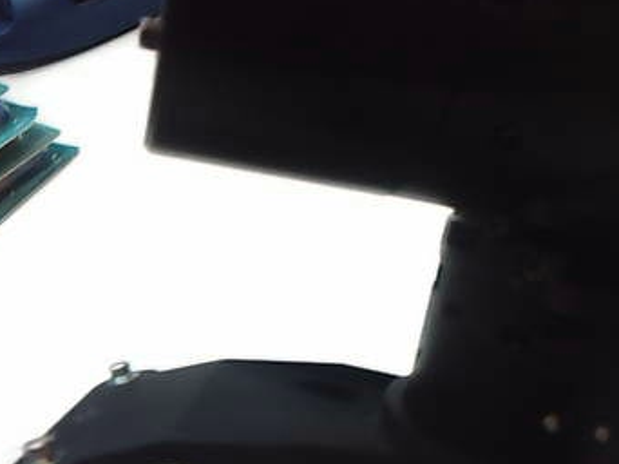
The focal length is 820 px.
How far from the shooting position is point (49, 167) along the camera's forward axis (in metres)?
0.482

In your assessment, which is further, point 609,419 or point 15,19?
point 15,19

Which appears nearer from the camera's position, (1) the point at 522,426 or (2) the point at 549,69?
(2) the point at 549,69

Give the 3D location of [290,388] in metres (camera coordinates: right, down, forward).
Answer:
(-0.004, 0.032, 0.168)

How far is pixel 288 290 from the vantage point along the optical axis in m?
0.369

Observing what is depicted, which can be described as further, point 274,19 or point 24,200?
point 24,200

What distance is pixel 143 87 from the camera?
52.9 cm

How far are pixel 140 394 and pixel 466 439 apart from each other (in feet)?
0.228

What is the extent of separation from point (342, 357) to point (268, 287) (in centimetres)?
5.8

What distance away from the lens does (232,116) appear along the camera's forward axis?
0.411ft

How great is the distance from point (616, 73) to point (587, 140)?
1.1 cm

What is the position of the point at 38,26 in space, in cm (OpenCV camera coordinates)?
(-17.1, -13.1, 56.6)

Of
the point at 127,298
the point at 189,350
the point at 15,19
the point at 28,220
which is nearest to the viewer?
the point at 189,350

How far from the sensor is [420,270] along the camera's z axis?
35.8 centimetres

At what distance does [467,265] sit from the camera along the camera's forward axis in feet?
0.483

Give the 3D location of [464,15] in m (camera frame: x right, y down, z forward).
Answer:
(0.021, -0.030, 0.113)

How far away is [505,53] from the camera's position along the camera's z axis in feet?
0.380

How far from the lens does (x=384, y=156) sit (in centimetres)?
12.7

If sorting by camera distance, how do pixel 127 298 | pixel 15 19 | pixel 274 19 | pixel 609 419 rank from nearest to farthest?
pixel 274 19, pixel 609 419, pixel 127 298, pixel 15 19

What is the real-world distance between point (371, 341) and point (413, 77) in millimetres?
228

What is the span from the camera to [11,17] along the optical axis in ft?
1.849

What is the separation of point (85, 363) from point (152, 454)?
0.223 metres
